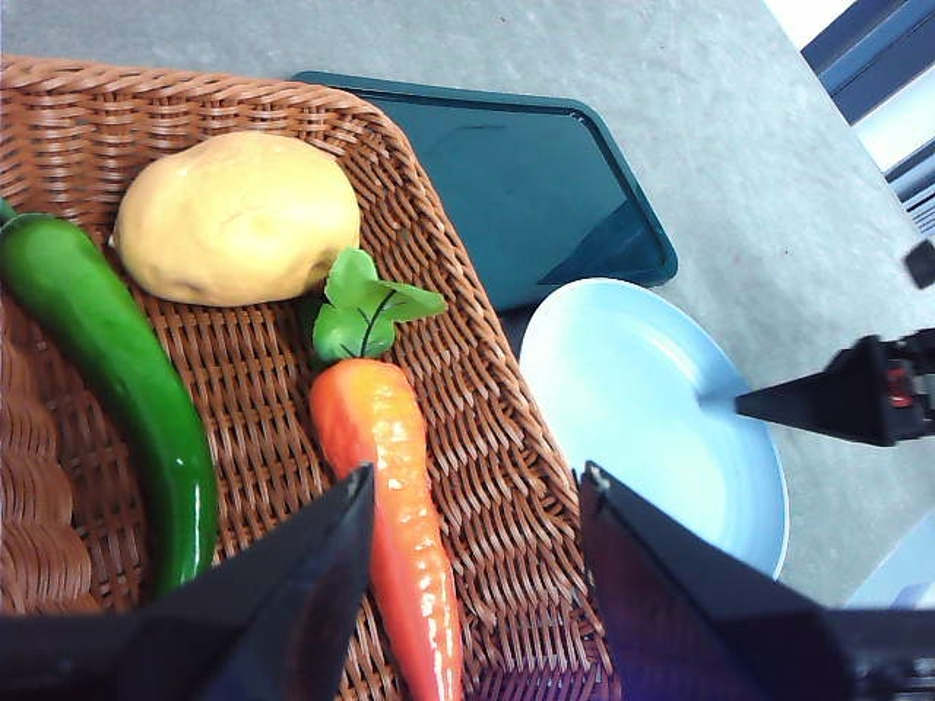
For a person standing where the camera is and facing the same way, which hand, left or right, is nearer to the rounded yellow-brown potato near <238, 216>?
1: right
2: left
2: left
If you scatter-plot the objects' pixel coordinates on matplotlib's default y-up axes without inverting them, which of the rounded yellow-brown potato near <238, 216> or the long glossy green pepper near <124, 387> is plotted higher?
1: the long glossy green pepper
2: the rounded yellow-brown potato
1: the long glossy green pepper
